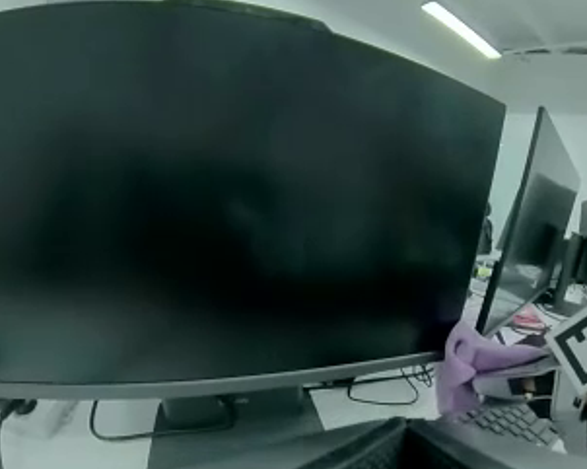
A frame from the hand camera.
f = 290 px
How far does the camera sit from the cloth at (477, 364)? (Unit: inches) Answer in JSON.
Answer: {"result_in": 10.7}
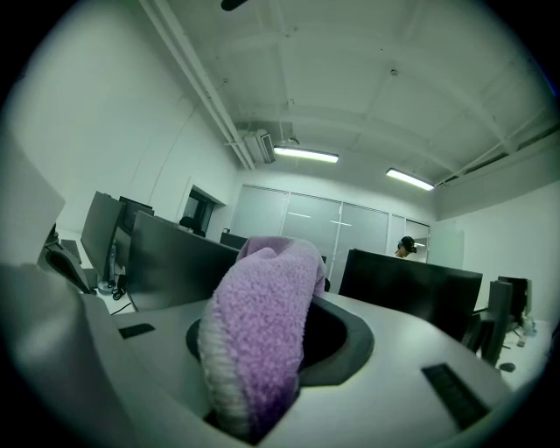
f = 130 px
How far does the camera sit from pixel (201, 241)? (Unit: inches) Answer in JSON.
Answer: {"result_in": 7.2}
